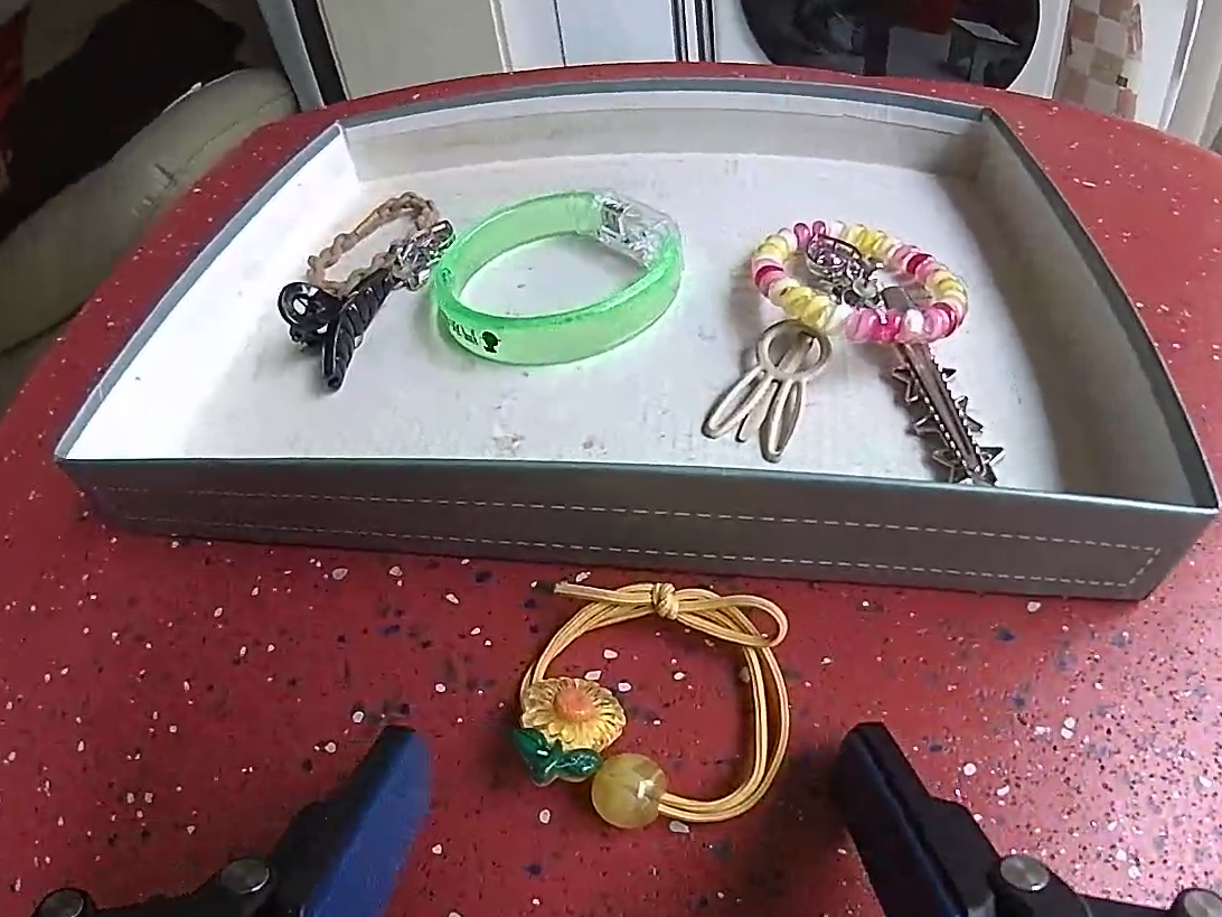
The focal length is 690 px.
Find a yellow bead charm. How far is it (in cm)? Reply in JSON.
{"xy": [627, 787], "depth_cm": 11.4}
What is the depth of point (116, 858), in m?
0.120
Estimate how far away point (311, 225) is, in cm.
25.0
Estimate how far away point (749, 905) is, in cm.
11.1
